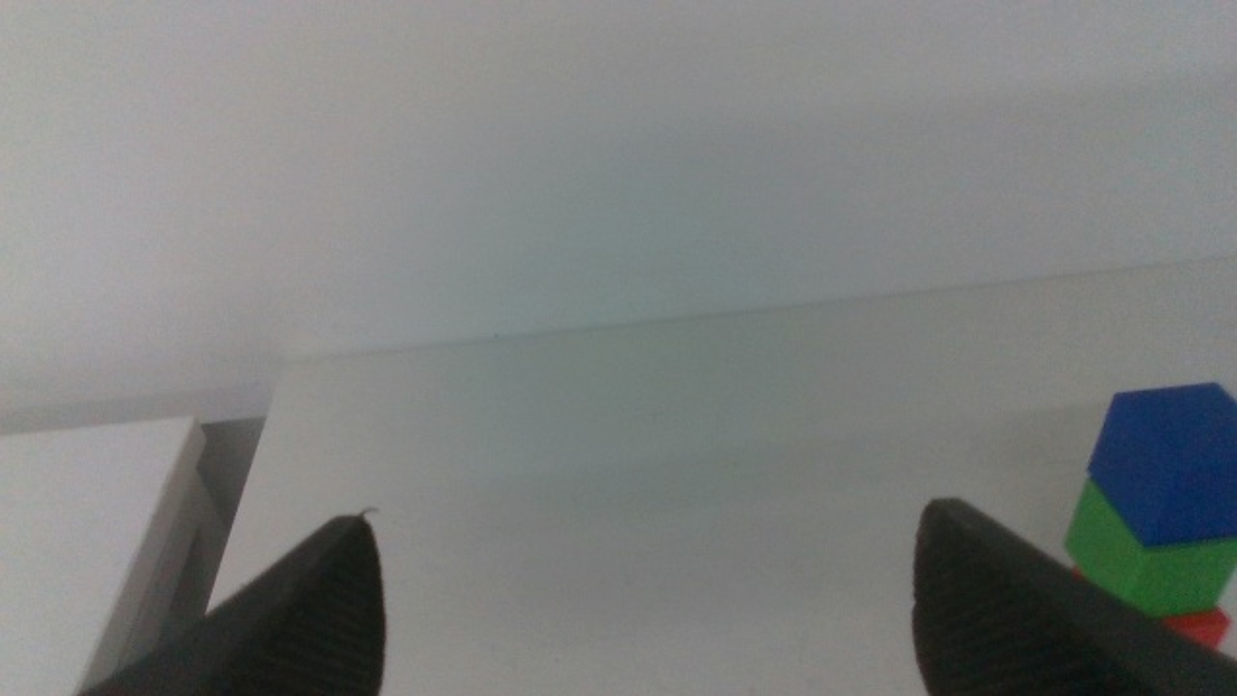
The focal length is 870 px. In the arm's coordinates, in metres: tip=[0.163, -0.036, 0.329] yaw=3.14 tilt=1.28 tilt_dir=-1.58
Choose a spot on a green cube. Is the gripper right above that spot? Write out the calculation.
Green cube: at (1170, 579)
Going straight down, the gripper lands: below the image
Gap right in the image ≈ 0.244 m
Gap up in the image ≈ 0.173 m
Image right, in the arm's axes = (cos(yaw), sin(yaw)) = (cos(3.14), sin(3.14)) = (-1.000, 0.002)
Image up, in the arm's axes = (-sin(yaw), cos(yaw)) = (-0.002, -1.000)
Move = gap right · image right + gap up · image up = 0.244 · (-1.000, 0.002) + 0.173 · (-0.002, -1.000) = (-0.244, -0.173) m
New position = tip + move = (0.163, -0.036) + (-0.244, -0.173) = (-0.081, -0.209) m
Length of the move = √((-0.244)² + (-0.173)²) = 0.299 m
Lined up (within 0.02 m)? 0.299 ≥ 0.02, so no
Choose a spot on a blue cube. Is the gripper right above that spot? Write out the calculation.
Blue cube: at (1162, 466)
Going straight down, the gripper lands: below the image
Gap right in the image ≈ 0.224 m
Gap up in the image ≈ 0.184 m
Image right, in the arm's axes = (cos(yaw), sin(yaw)) = (cos(3.14), sin(3.14)) = (-1.000, 0.002)
Image up, in the arm's axes = (-sin(yaw), cos(yaw)) = (-0.002, -1.000)
Move = gap right · image right + gap up · image up = 0.224 · (-1.000, 0.002) + 0.184 · (-0.002, -1.000) = (-0.224, -0.184) m
New position = tip + move = (0.163, -0.036) + (-0.224, -0.184) = (-0.061, -0.220) m
Length of the move = √((-0.224)² + (-0.184)²) = 0.290 m
Lined up (within 0.02 m)? 0.290 ≥ 0.02, so no
